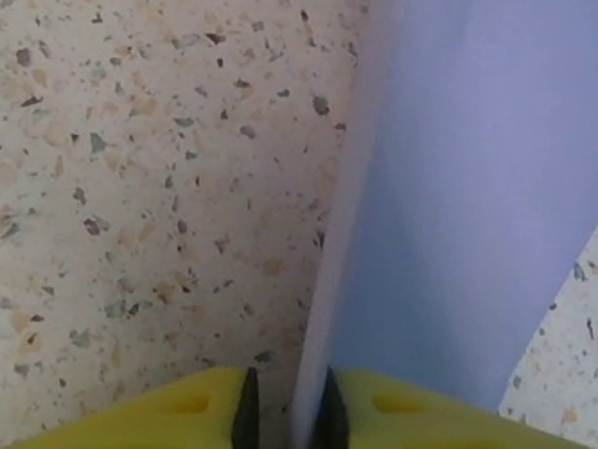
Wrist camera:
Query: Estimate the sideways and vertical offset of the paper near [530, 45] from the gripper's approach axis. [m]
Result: The alignment correction needed for the paper near [530, 45] in gripper coordinates is 0.053 metres to the right and 0.023 metres up.
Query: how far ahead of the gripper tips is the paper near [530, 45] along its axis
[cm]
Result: About 7.9 centimetres along the axis.
